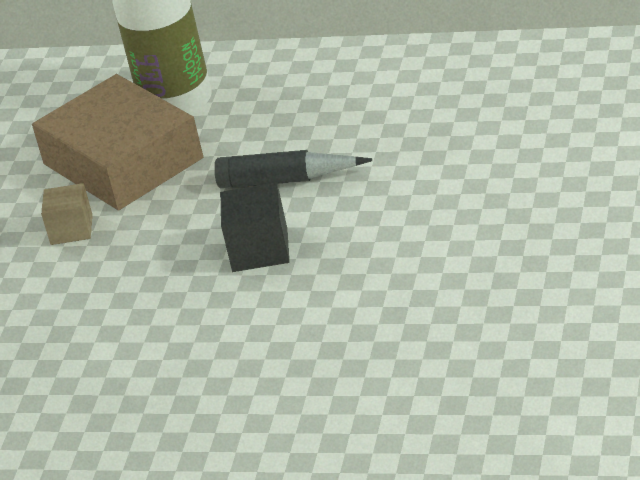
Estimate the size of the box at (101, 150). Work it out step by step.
Physical size ≈ 7.9 cm
Endpoints: (62, 174), (175, 107)
Size in pixels = √((175 − 62)² + (174 − 107)²) = 131 px
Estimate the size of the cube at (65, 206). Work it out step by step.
Physical size ≈ 3.2 cm
Endpoints: (62, 186), (71, 241)
Size in pixels = √((71 − 62)² + (241 − 186)²) = 56 px
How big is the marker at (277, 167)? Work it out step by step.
Physical size ≈ 9.0 cm
Endpoints: (215, 173), (371, 159)
Size in pixels = √((371 − 215)² + (173 − 159)²) = 157 px
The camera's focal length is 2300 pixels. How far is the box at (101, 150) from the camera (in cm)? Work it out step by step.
Depth = focal length × physical size ÷ size in pixels = 2300 × 7.9 ÷ 131 = 138.7 cm
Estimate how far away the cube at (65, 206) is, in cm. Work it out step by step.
Depth = focal length × physical size ÷ size in pixels = 2300 × 3.2 ÷ 56 = 131.4 cm
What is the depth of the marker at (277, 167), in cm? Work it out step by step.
Depth = focal length × physical size ÷ size in pixels = 2300 × 9.0 ÷ 157 = 131.8 cm
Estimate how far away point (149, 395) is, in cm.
118.8
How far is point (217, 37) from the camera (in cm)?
175.1
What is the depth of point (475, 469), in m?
1.10
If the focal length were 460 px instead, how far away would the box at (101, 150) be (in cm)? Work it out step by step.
Depth = focal length × physical size ÷ size in pixels = 460 × 7.9 ÷ 131 = 27.7 cm
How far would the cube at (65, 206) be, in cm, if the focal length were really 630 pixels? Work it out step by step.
Depth = focal length × physical size ÷ size in pixels = 630 × 3.2 ÷ 56 = 36.0 cm
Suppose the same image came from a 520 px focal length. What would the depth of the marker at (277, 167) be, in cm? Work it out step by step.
Depth = focal length × physical size ÷ size in pixels = 520 × 9.0 ÷ 157 = 29.8 cm
